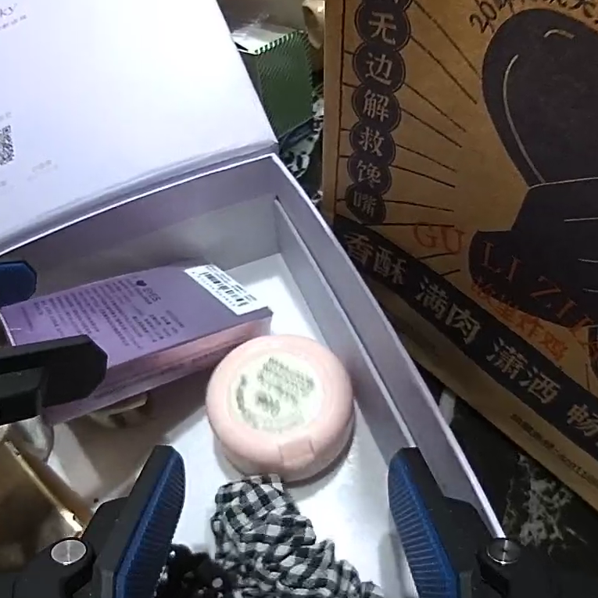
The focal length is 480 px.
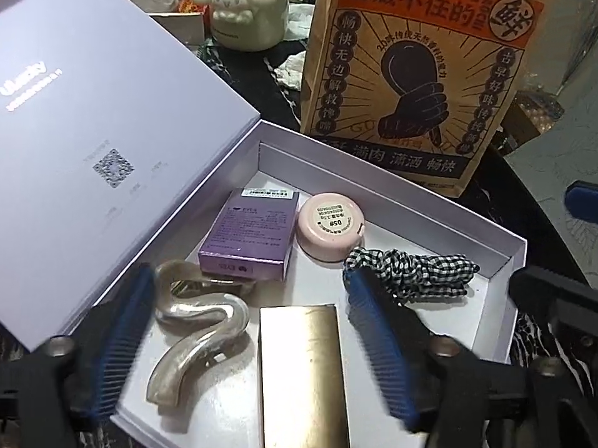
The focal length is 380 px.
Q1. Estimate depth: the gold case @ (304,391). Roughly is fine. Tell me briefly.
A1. Somewhere near 7 in.

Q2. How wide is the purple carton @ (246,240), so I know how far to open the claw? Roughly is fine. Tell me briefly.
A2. I'd put it at 2 in.

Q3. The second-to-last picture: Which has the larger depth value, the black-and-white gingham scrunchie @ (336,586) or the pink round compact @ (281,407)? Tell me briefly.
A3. The pink round compact, it's more distant.

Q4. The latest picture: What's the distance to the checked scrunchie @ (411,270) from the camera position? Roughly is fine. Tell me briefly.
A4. Depth: 9 in.

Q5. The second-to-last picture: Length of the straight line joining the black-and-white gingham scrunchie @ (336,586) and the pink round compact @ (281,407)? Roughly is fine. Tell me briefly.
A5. That's roughly 2 in.

